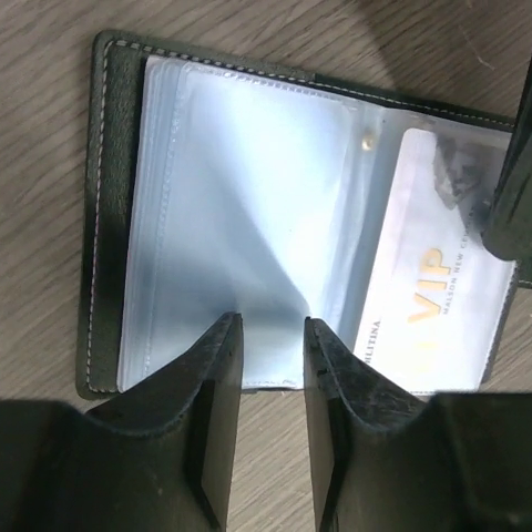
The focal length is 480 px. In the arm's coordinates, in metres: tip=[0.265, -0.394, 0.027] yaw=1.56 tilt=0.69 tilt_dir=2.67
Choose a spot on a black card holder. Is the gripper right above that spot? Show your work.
Black card holder: pixel (123, 50)
Where the gripper would land: (264, 321)
Gap right in the picture ≈ -0.038 m
Gap up in the picture ≈ 0.079 m
Picture right, in the arm's axes = (cos(yaw), sin(yaw)) = (cos(1.56), sin(1.56)) = (0.011, 1.000)
Picture up, in the arm's axes = (-sin(yaw), cos(yaw)) = (-1.000, 0.011)
Move = gap right × picture right + gap up × picture up = -0.038 × (0.011, 1.000) + 0.079 × (-1.000, 0.011) = (-0.079, -0.037) m
New position = tip + move = (0.265, -0.394) + (-0.079, -0.037) = (0.186, -0.431) m
Distance to move = √((-0.079)² + (-0.037)²) = 0.087 m
Lined up (within 0.02 m)? 0.087 ≥ 0.02, so no
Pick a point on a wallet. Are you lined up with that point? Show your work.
Wallet: pixel (293, 185)
Where the gripper would land: (264, 321)
Gap right in the picture ≈ 0.009 m
Gap up in the picture ≈ 0.043 m
Picture right, in the arm's axes = (cos(yaw), sin(yaw)) = (cos(1.56), sin(1.56)) = (0.011, 1.000)
Picture up, in the arm's axes = (-sin(yaw), cos(yaw)) = (-1.000, 0.011)
Move = gap right × picture right + gap up × picture up = 0.009 × (0.011, 1.000) + 0.043 × (-1.000, 0.011) = (-0.043, 0.009) m
New position = tip + move = (0.265, -0.394) + (-0.043, 0.009) = (0.222, -0.385) m
Distance to move = √((-0.043)² + 0.009²) = 0.044 m
Lined up (within 0.02 m)? 0.044 ≥ 0.02, so no
